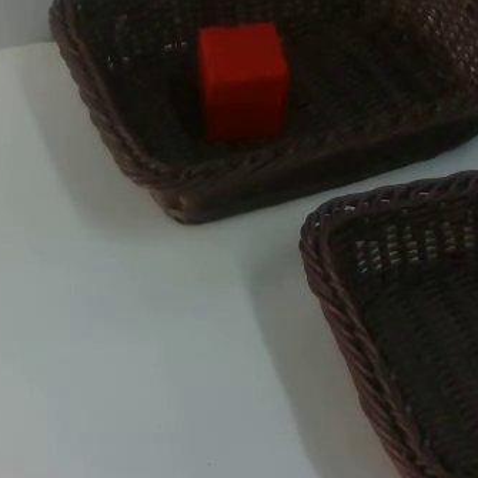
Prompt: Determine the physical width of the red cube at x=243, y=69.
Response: 5.2 cm

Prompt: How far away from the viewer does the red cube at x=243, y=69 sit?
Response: 53.2 cm

